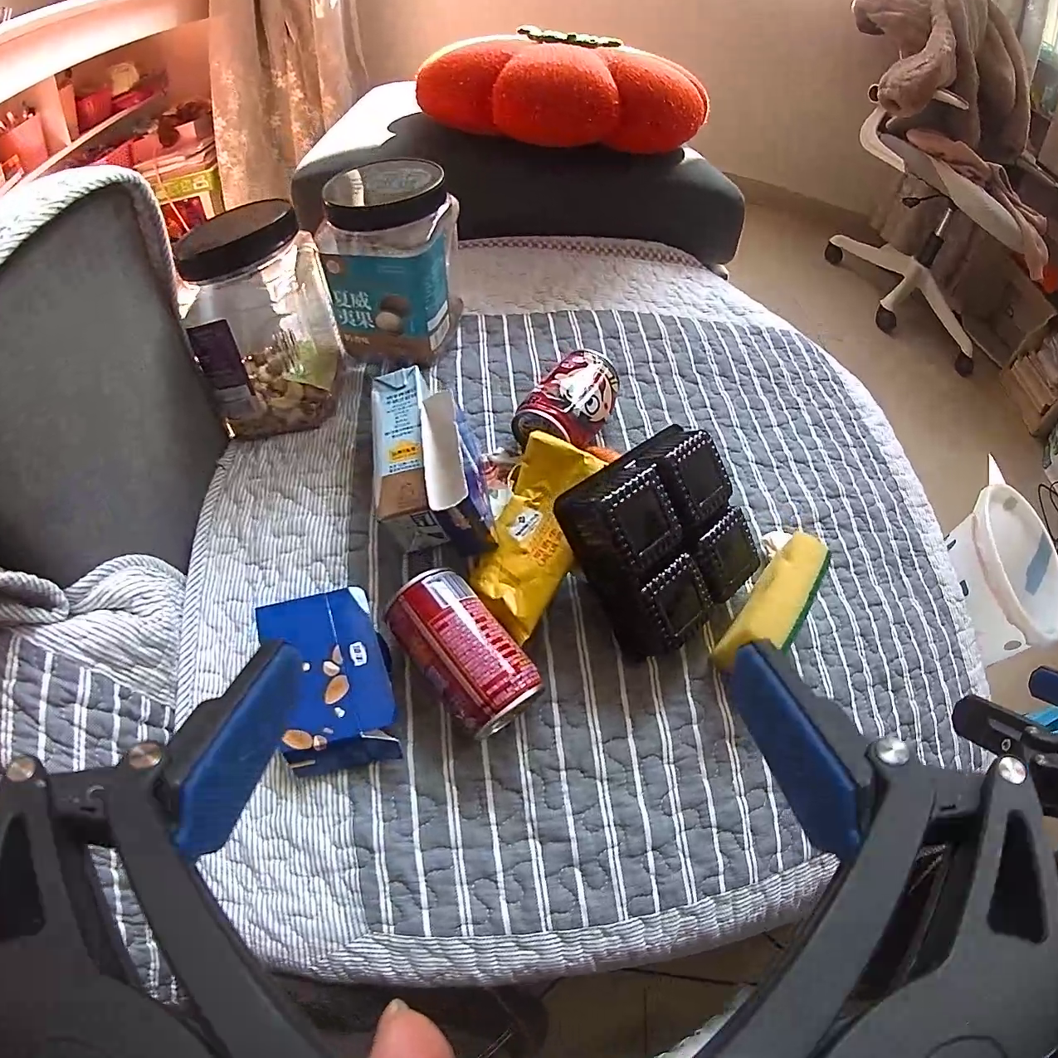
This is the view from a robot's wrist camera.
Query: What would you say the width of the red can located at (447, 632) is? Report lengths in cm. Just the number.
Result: 4.8
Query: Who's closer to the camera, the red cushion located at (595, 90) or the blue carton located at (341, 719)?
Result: blue carton
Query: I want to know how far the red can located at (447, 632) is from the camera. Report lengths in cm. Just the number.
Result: 25.2
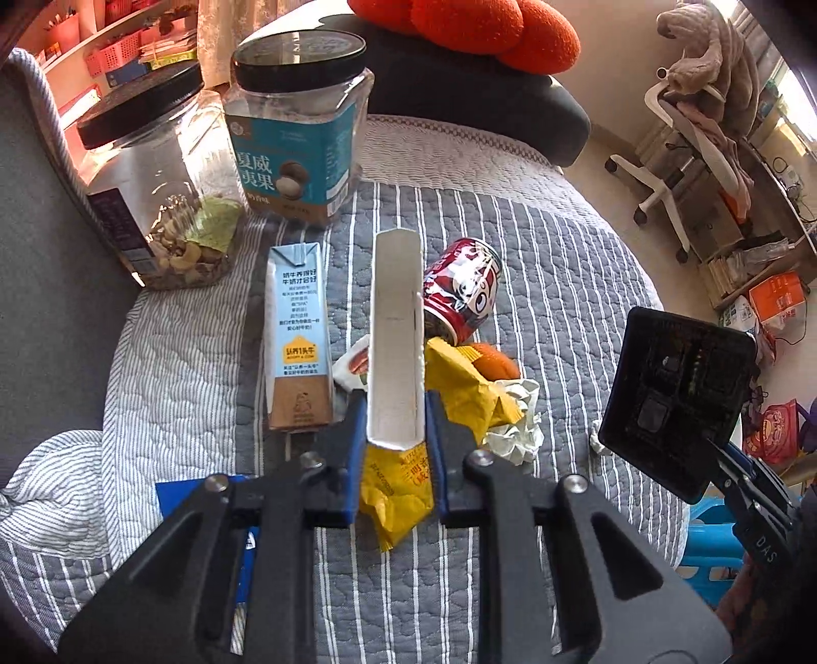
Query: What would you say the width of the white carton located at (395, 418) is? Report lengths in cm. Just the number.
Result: 2.0
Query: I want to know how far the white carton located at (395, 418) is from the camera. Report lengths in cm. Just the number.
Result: 10.7
